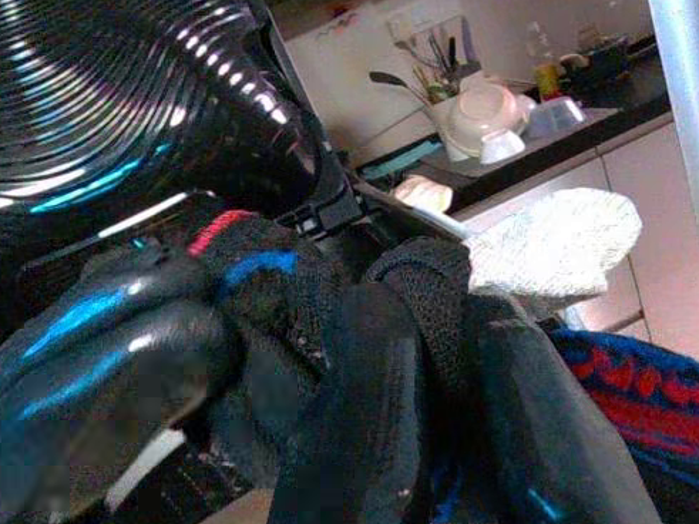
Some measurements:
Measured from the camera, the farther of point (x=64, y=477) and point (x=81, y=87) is point (x=81, y=87).
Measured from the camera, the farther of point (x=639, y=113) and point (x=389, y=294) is point (x=639, y=113).
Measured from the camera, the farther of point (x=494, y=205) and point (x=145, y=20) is point (x=494, y=205).
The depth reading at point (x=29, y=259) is 0.59 m.
